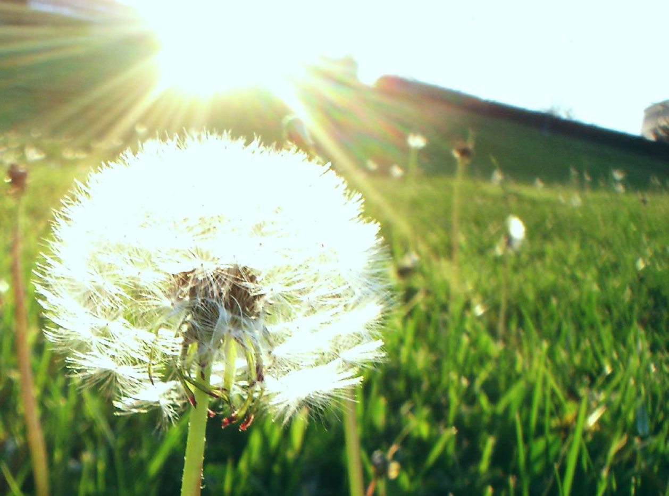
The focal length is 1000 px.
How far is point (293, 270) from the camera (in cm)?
12.8
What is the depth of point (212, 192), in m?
0.129
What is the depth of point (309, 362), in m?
0.128
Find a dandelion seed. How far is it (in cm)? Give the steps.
Position in the image: (216, 279)
Edges: (42, 266), (384, 293)
Apparent span = √((384 - 42)² + (293 - 266)²) = 343 px
Real span ≈ 4.4 cm
Distance from the camera = focal length × real span / apparent span = 1000 × 4.4 / 343 = 12.8 cm
